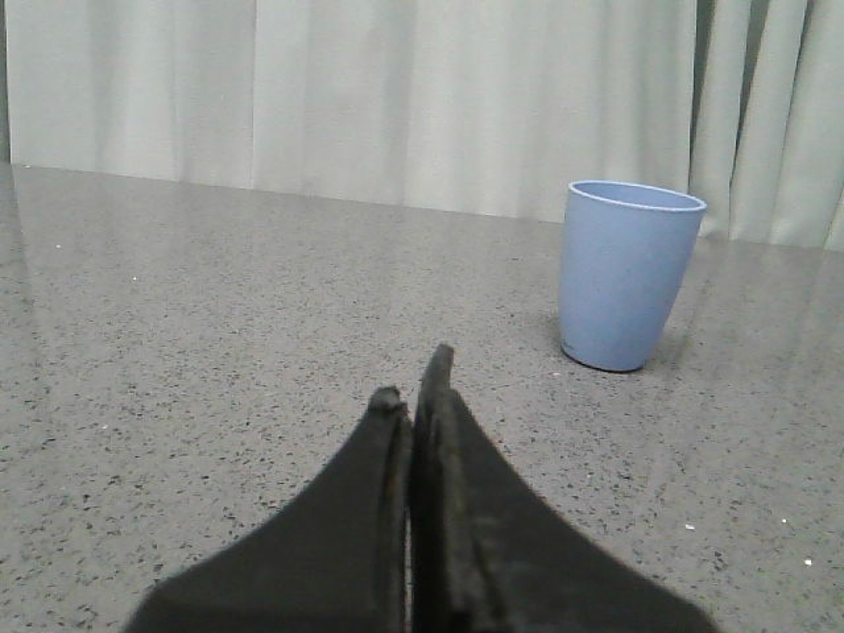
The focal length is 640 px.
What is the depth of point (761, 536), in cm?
26.5
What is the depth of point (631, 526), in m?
0.261
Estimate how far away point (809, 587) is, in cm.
23.9
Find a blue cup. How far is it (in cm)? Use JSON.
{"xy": [627, 273], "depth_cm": 36.5}
